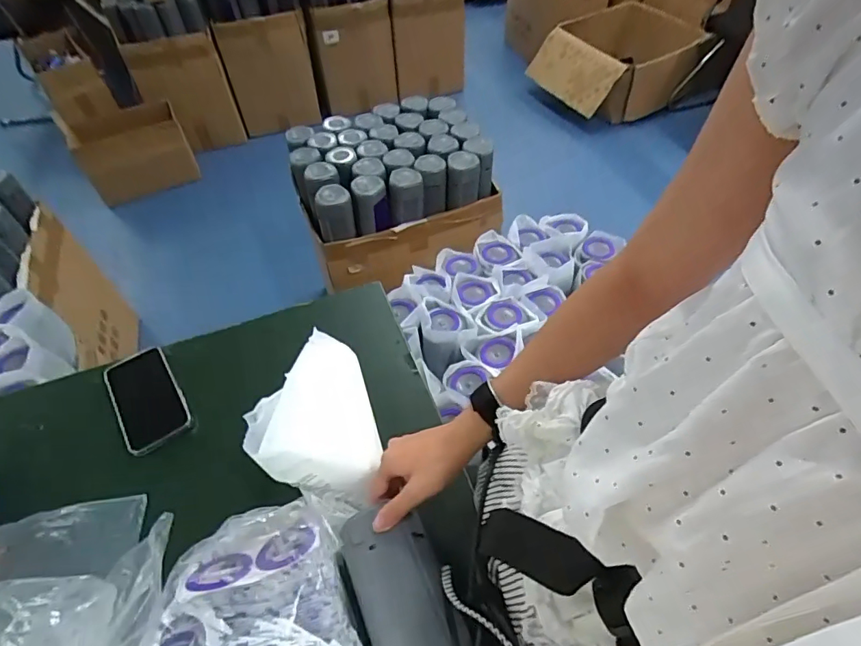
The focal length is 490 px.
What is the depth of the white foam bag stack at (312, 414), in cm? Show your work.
Edge pixels: (314, 328), (314, 489)
Actual size: about 19.5 cm
Size in pixels = 489 - 328 = 161 px
Distance = focal length * actual size / size in pixels = 490 * 19.5 / 161 = 59.3 cm
